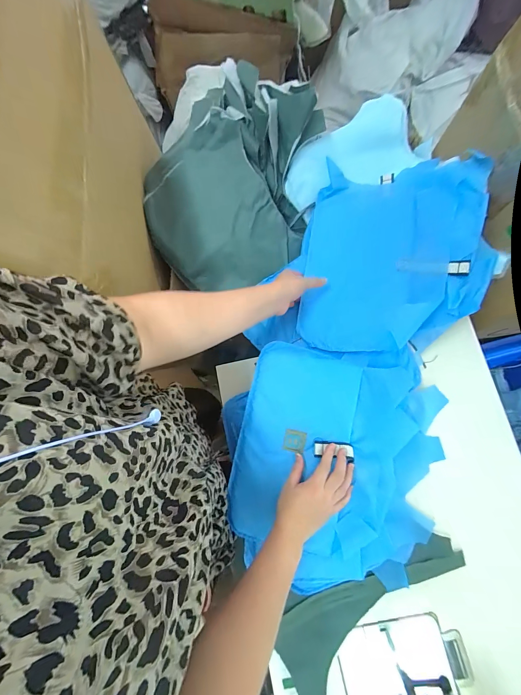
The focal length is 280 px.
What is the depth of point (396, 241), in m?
0.482
